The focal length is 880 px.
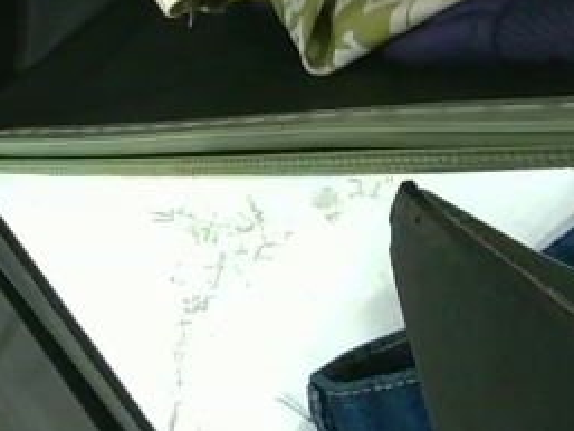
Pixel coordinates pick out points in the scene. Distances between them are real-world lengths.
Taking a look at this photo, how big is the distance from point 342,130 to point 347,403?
140mm

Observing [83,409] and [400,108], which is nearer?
[400,108]

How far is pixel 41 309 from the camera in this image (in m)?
0.46

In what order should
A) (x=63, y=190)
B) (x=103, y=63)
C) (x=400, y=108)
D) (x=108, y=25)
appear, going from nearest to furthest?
(x=400, y=108) < (x=103, y=63) < (x=108, y=25) < (x=63, y=190)

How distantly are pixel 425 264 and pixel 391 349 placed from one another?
166 millimetres

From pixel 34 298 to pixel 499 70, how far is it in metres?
0.34

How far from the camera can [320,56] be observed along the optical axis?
0.704ft

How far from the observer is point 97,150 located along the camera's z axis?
20.7 cm

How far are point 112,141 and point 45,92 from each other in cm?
10.4

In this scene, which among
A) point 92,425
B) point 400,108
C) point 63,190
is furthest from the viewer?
point 92,425

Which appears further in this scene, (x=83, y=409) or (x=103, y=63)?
(x=83, y=409)

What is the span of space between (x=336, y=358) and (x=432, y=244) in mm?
186

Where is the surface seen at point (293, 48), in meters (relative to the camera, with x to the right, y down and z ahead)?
(0.002, -0.045, 0.236)

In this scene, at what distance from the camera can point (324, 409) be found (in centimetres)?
29.2

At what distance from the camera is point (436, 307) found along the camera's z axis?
13.3 centimetres

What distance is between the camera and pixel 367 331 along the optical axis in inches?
12.75

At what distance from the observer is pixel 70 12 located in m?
0.34

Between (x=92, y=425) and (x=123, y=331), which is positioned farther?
(x=92, y=425)

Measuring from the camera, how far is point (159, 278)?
15.23 inches

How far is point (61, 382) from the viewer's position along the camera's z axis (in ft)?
1.50

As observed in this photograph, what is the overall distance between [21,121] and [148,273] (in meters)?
0.14

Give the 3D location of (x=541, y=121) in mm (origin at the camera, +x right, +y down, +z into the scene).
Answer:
(37, -14, 136)

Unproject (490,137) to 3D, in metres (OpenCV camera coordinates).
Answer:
(0.031, -0.013, 0.142)
